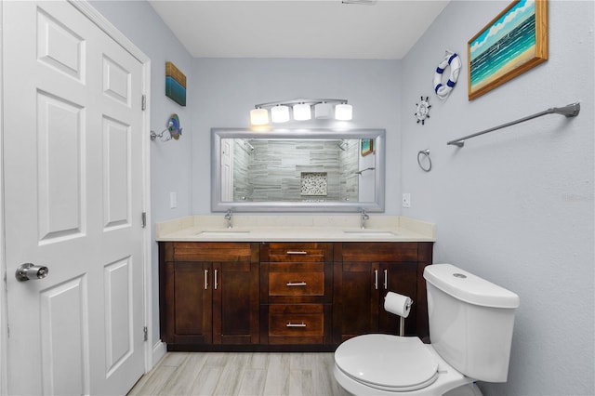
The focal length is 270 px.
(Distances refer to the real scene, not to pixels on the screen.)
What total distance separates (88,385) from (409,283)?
6.17ft

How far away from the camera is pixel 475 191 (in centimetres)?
145

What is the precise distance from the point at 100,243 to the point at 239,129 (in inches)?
56.8

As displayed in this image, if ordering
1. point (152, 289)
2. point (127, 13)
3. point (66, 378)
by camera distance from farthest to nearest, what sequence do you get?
point (152, 289) → point (127, 13) → point (66, 378)

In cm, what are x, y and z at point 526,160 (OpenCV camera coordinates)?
(95, -16, 112)

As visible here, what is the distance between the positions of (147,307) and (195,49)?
2021 millimetres

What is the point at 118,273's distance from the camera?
1.45 m

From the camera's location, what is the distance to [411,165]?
2238 mm

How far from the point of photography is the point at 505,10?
47.1 inches

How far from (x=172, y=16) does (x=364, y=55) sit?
1519 millimetres

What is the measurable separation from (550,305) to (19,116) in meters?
2.02

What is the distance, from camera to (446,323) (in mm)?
1215

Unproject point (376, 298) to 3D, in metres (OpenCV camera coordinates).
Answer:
(0.55, 0.70, 1.89)

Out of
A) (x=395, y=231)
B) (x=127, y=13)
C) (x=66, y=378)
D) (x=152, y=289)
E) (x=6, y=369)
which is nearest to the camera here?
(x=6, y=369)

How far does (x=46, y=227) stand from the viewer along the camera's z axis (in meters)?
1.03

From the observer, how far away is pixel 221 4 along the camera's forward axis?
173 centimetres

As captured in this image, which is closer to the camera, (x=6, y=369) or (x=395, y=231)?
(x=6, y=369)

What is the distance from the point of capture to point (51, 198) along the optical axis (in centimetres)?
104

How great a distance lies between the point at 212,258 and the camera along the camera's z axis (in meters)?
1.88

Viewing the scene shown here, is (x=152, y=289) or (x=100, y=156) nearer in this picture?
(x=100, y=156)

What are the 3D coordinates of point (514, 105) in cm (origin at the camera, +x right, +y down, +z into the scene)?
(95, -41, 119)

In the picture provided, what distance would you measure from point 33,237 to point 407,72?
261 cm

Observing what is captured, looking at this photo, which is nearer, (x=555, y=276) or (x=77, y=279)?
(x=555, y=276)
